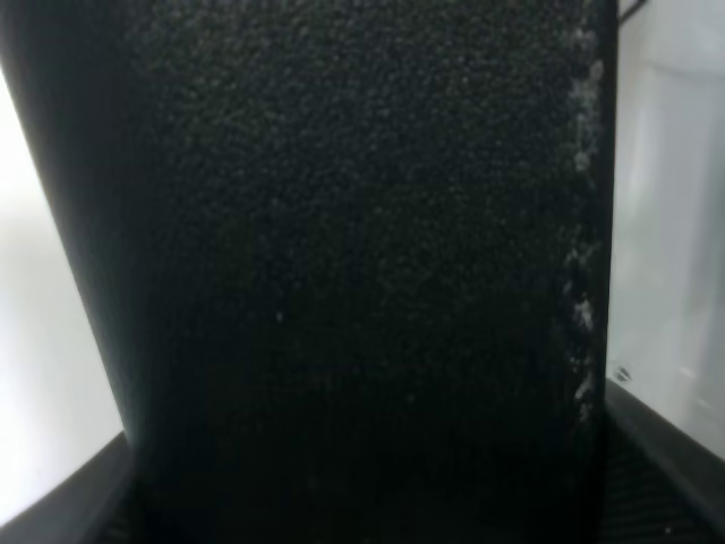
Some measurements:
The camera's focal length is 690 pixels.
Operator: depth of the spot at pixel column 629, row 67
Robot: approx. 28.6 cm
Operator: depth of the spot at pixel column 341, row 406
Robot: approx. 9.2 cm
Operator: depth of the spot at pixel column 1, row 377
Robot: approx. 26.6 cm
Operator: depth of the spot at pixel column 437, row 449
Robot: approx. 9.6 cm
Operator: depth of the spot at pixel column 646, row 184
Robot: approx. 29.4 cm
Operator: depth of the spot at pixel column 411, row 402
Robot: approx. 9.3 cm
